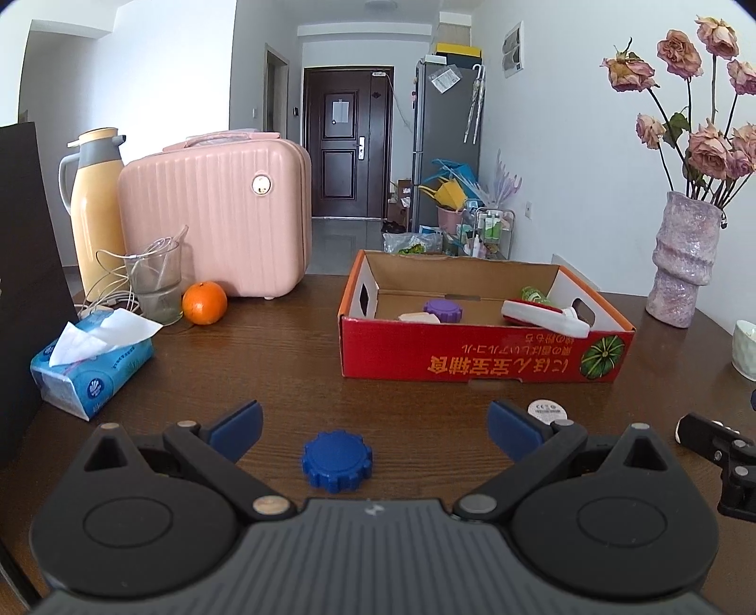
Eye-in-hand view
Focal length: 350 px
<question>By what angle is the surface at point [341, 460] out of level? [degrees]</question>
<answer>roughly 2 deg</answer>
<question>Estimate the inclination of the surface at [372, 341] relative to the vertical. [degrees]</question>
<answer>roughly 4 deg</answer>
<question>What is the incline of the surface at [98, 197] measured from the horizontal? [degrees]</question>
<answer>roughly 83 deg</answer>
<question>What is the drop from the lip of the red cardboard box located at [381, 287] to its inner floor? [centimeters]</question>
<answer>roughly 6.9 centimeters</answer>
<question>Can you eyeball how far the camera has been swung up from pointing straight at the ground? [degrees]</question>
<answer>roughly 65 deg</answer>
